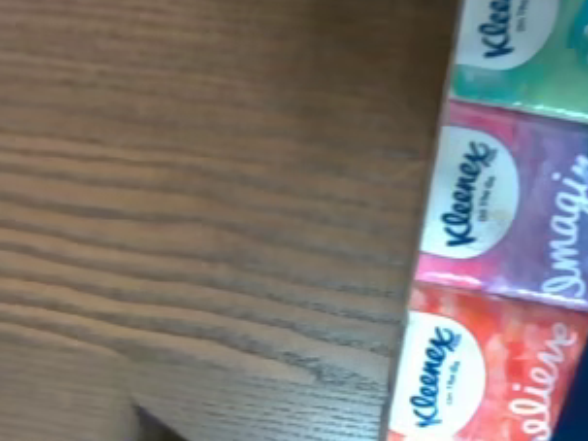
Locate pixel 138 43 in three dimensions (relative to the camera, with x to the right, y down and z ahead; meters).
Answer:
(-0.056, -0.065, 0.250)

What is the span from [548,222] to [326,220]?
0.295 ft

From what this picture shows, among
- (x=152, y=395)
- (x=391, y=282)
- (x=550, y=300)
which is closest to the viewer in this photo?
(x=550, y=300)

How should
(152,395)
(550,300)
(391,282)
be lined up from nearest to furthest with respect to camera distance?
(550,300), (391,282), (152,395)

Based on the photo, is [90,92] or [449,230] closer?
[449,230]

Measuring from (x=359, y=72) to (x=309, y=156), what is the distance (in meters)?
0.036

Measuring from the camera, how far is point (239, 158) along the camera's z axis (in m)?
0.244

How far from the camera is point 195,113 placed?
0.809 ft

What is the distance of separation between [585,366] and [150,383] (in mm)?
164

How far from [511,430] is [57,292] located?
0.588 feet

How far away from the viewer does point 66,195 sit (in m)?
0.258

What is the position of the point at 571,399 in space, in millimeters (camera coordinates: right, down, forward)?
(79, 51, 168)

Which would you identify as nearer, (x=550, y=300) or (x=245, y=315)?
(x=550, y=300)

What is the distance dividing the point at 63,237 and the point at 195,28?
95mm

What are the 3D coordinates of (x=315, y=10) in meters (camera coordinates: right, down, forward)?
(0.009, -0.076, 0.236)

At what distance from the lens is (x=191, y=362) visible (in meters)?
0.250

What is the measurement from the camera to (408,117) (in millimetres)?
230

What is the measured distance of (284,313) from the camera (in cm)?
24.2

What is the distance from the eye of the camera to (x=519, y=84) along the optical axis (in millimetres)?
171

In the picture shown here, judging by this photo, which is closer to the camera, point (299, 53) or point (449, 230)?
point (449, 230)

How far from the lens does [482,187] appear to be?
0.172m

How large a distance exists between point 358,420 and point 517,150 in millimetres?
123

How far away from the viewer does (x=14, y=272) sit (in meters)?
0.263
